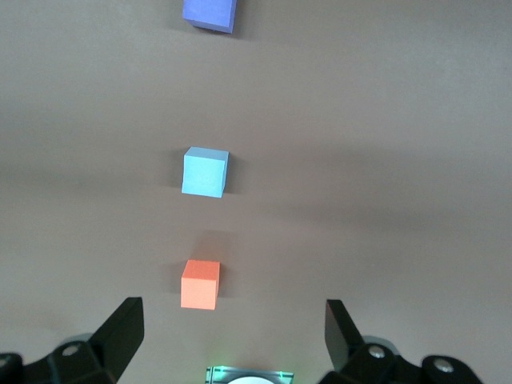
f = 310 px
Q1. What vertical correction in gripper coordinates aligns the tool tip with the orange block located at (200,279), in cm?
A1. 13.1 cm down

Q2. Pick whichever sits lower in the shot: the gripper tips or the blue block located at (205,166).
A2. The gripper tips

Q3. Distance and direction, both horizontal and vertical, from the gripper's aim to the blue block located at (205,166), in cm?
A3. 6.4 cm to the left and 6.5 cm up

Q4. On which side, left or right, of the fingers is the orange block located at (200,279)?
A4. Left

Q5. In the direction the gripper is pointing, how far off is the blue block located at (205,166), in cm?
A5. 30.5 cm

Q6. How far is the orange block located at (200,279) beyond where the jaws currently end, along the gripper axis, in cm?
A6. 35.7 cm

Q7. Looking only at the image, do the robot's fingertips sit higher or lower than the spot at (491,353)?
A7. Higher

